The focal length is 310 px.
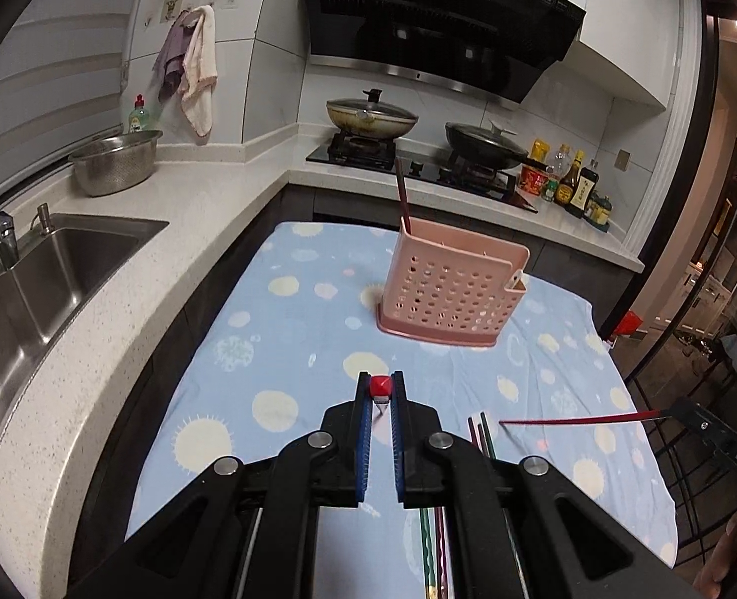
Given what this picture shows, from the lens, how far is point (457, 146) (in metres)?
0.961

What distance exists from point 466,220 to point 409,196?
181 mm

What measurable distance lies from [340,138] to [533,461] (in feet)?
3.410

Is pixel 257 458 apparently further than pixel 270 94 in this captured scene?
No

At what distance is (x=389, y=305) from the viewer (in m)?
0.400

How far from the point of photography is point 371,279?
1.659 ft

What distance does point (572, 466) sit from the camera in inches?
10.99

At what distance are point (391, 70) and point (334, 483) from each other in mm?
1330

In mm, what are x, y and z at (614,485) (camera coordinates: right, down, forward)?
(324, 249, 251)

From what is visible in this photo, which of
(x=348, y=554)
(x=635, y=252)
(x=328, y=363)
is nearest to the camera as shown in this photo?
(x=348, y=554)

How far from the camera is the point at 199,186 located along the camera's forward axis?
576 mm

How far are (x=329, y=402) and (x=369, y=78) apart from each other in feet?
4.171

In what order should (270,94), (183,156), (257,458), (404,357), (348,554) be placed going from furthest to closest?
(270,94), (183,156), (404,357), (257,458), (348,554)

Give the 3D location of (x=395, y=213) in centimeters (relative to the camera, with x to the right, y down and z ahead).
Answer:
(7.3, -23.8, 82.8)

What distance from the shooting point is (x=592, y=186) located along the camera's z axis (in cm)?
95.7

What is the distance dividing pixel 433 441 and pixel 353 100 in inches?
42.49

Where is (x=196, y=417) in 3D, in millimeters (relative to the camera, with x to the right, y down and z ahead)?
(-178, 121, 266)

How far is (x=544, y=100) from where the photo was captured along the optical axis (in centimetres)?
101.9

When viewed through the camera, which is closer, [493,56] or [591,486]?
[591,486]

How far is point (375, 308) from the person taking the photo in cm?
45.4

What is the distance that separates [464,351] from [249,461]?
313 mm

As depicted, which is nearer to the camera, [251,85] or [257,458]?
[257,458]

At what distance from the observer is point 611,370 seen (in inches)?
17.13
